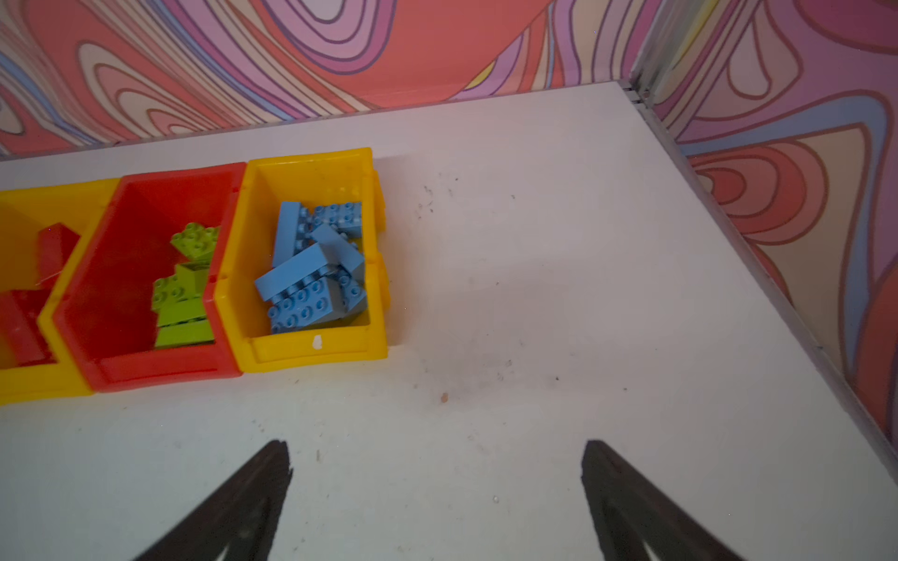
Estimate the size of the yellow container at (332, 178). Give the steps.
Real size: about 18.3 cm
Opposite edges: (289, 156), (311, 364)
Size in the image = sqrt((311 - 289)^2 + (364 - 156)^2) = 209 px
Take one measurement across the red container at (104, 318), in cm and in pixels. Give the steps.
Real size: about 18.5 cm
Opposite edges: (146, 386), (151, 173)
Size in the image = sqrt((151 - 146)^2 + (386 - 173)^2) = 213 px
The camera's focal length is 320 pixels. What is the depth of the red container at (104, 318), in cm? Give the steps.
Distance = focal length * real size / size in the image = 320 * 18.5 / 213 = 27.8 cm
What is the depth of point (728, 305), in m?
0.294
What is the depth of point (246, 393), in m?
0.278
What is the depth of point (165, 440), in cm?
26.4
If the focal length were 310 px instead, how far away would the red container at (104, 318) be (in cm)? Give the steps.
Distance = focal length * real size / size in the image = 310 * 18.5 / 213 = 26.9 cm
